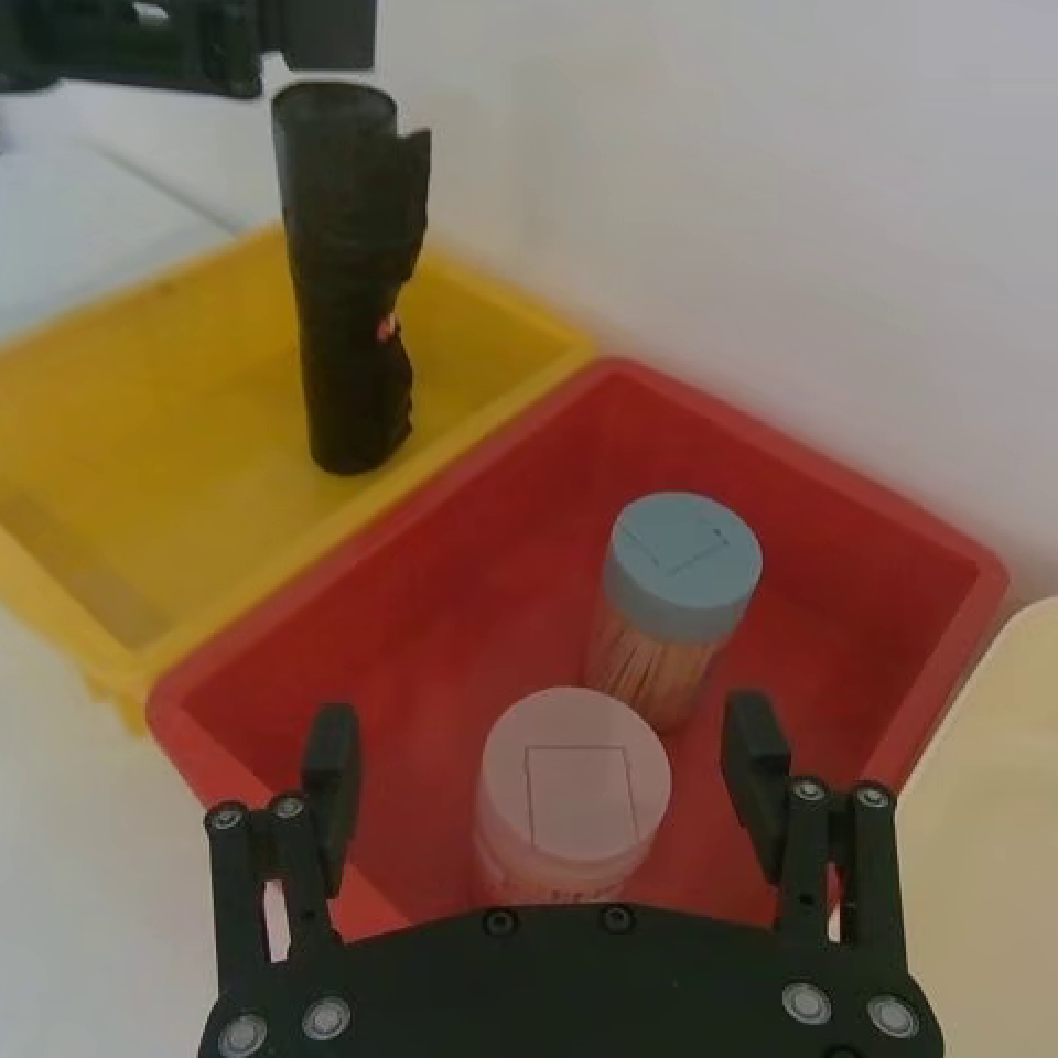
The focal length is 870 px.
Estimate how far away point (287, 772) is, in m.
0.314
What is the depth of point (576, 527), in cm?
40.2
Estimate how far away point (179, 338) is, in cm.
42.2
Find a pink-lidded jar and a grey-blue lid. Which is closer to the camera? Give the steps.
Pink-lidded jar: pixel (576, 772), depth ~ 23.2 cm
Grey-blue lid: pixel (684, 563), depth ~ 28.5 cm
Compare the depths: 23.2 < 28.5
Answer: pink-lidded jar
